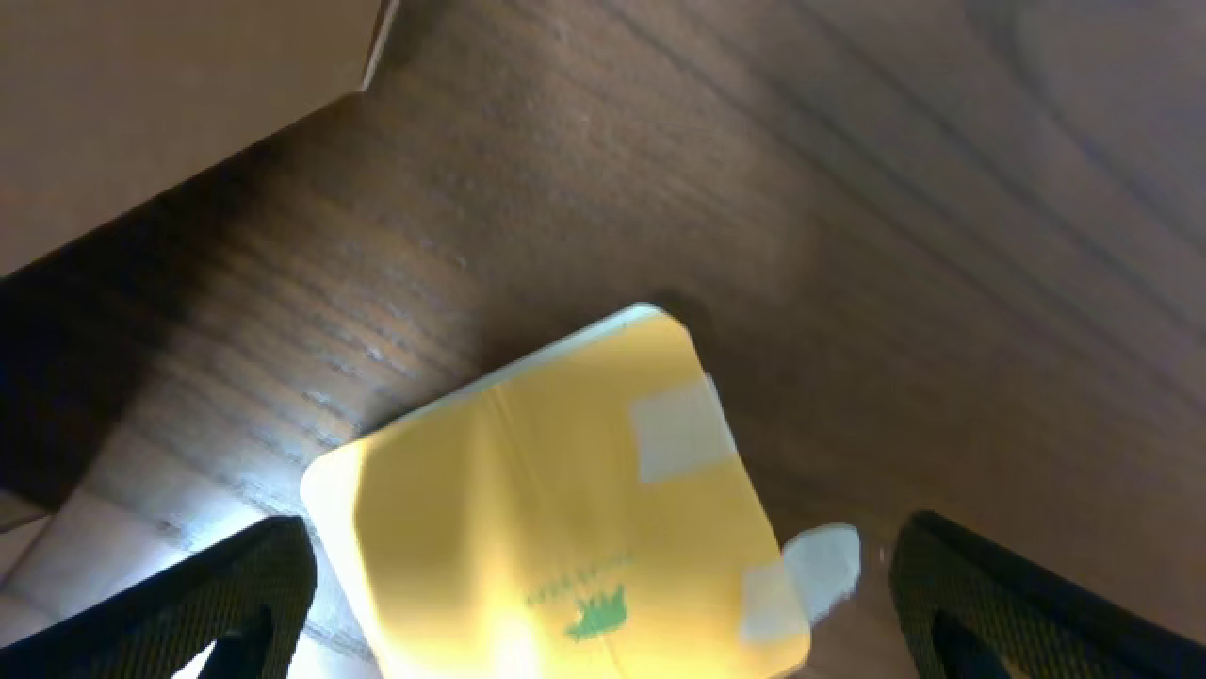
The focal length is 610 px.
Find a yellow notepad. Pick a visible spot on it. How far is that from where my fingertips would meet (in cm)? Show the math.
Where the fingertips would meet: pixel (596, 561), depth ≈ 9.5 cm
Yellow notepad: pixel (541, 521), depth ≈ 12.1 cm
Ahead = object depth - fingertip depth = 12.1 - 9.5 = 2.6 cm
Right of the fingertips ≈ -1.1 cm
Down from the fingertips ≈ 0.2 cm
Total distance = sqrt(ahead^2 + right^2 + down^2) = sqrt(2.6^2 + (-1.1)^2 + 0.2^2) = 2.8 cm
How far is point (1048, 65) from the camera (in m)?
0.159
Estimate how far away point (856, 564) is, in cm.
14.9
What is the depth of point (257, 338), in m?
0.129
